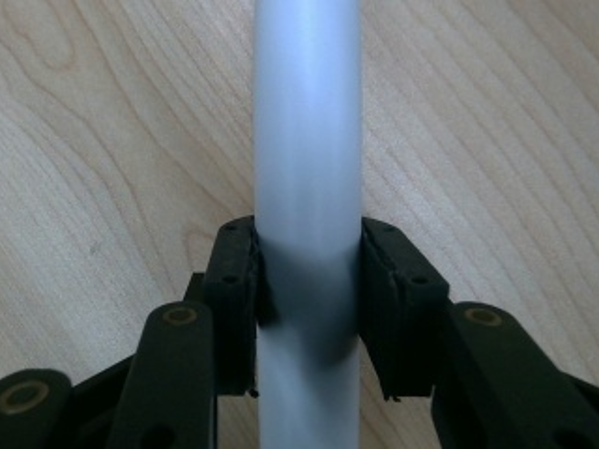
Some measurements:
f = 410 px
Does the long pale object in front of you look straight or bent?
The visible part of it looks straight.
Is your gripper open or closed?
It is closed on a smooth white rod, which keeps the fingers apart.
What's the spatial distance between the spot at pixel (x=306, y=169) and the spot at (x=277, y=202)?
0.9cm
Which is nearer to the camera, would you say: the spot at (x=422, y=328) or the spot at (x=525, y=139)?
the spot at (x=422, y=328)
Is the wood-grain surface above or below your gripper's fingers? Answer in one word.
Below
Give the depth of the spot at pixel (x=306, y=169) relative to the camera.
8.2cm
